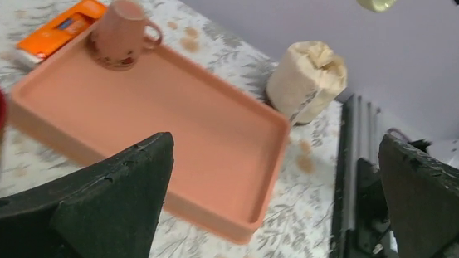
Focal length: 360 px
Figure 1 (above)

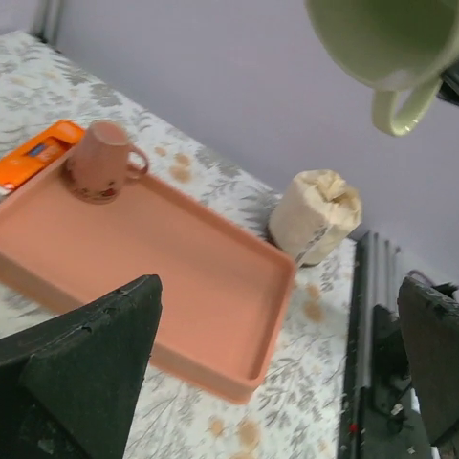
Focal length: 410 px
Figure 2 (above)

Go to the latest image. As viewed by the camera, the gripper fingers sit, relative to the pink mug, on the right.
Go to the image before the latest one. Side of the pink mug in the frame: left.
